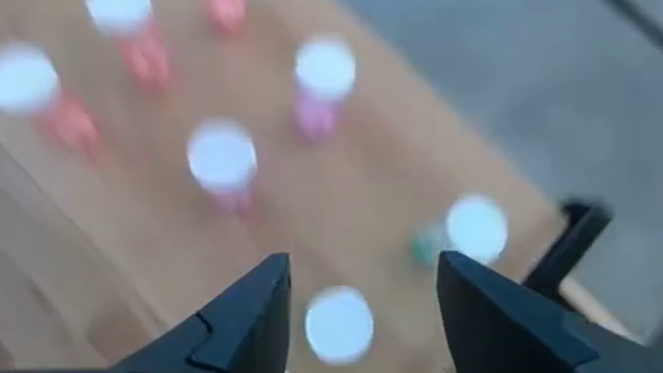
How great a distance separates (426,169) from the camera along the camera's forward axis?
0.270 meters

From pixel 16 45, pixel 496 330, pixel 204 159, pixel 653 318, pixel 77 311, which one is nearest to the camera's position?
pixel 496 330

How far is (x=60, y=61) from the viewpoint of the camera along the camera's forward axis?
259 millimetres

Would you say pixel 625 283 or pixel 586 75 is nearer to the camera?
pixel 625 283

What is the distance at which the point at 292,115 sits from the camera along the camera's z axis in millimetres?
269

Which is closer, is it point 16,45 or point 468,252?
point 468,252

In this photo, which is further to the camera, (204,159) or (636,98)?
(636,98)

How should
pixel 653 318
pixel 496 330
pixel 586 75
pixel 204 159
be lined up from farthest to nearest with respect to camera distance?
pixel 586 75, pixel 653 318, pixel 204 159, pixel 496 330

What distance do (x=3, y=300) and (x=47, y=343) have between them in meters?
0.048

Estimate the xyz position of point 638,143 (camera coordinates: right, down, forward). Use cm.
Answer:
(93.9, -13.1, 144.1)

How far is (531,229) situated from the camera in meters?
0.269

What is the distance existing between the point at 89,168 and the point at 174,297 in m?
0.083

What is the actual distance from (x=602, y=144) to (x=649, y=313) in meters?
0.499

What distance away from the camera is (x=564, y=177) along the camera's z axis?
54.33 inches

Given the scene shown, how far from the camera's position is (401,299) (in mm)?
251

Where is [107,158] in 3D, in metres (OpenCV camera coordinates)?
(-0.120, -0.015, 0.250)

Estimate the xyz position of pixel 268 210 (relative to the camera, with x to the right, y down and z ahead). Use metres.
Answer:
(-0.034, 0.013, 0.254)

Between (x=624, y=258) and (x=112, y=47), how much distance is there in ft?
4.809

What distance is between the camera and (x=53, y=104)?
19.5cm

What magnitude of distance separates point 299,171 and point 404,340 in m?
0.106

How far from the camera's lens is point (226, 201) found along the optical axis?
248mm

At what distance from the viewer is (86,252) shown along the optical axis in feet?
1.234

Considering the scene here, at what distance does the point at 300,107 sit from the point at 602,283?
4.452 feet
